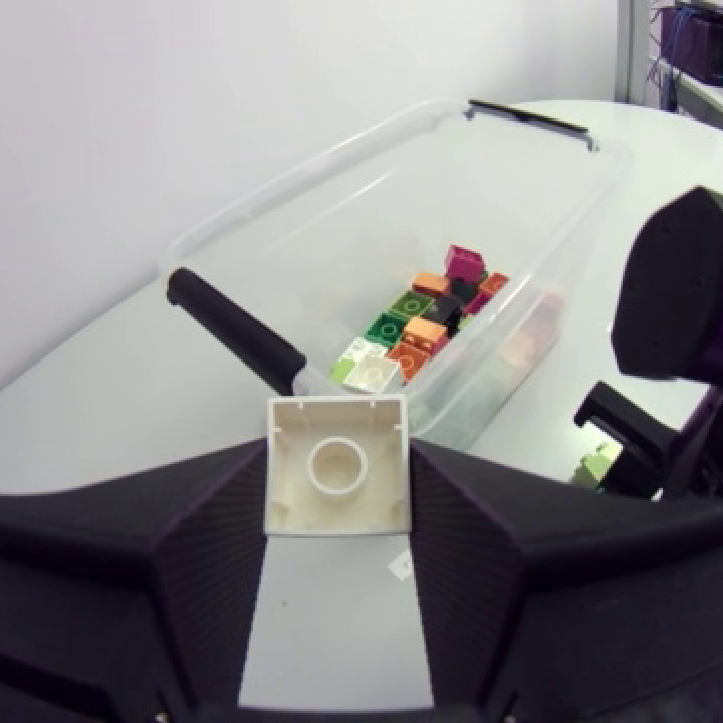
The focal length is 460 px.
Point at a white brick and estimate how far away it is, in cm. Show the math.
Position in the image: (338, 466)
Opposite edges: (337, 396), (337, 535)
Span in pixels = 535 − 396 = 139 px
True span ≈ 3.2 cm
Depth = focal length × true span / span in pixels = 460 × 3.2 / 139 = 10.6 cm
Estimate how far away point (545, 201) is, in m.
0.334
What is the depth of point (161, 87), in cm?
45.2
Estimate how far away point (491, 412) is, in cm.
31.1
